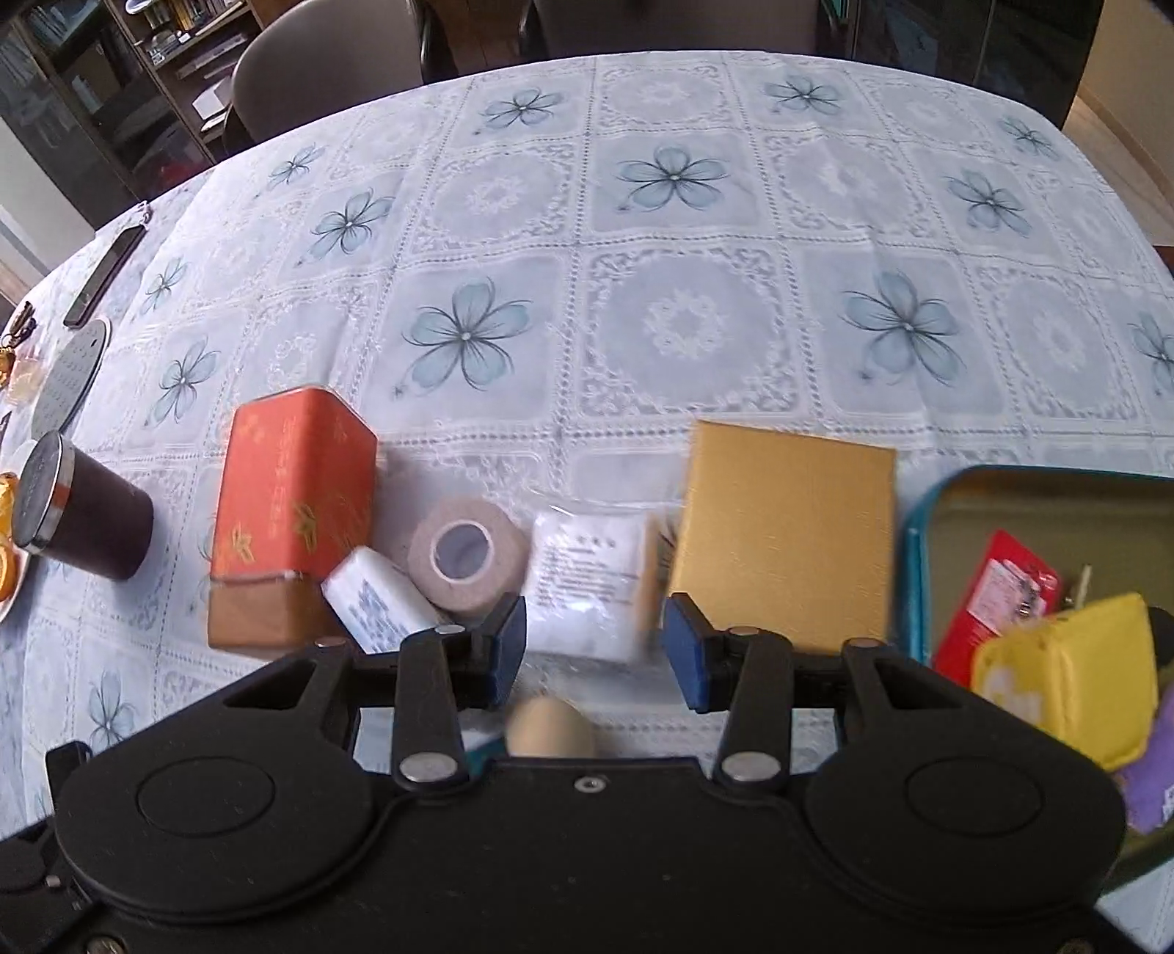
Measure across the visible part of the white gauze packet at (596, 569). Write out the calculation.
True span ≈ 5.8 cm
Edge pixels: (585, 659), (604, 514)
Apparent span = √((604 − 585)² + (659 − 514)²) = 146 px
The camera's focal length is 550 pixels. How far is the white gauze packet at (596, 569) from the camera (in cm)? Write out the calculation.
Depth = focal length × true span / apparent span = 550 × 5.8 / 146 = 21.8 cm
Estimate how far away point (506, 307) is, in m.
0.311
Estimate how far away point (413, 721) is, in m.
0.067
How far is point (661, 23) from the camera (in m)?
0.733
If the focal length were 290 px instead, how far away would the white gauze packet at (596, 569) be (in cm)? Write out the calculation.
Depth = focal length × true span / apparent span = 290 × 5.8 / 146 = 11.5 cm
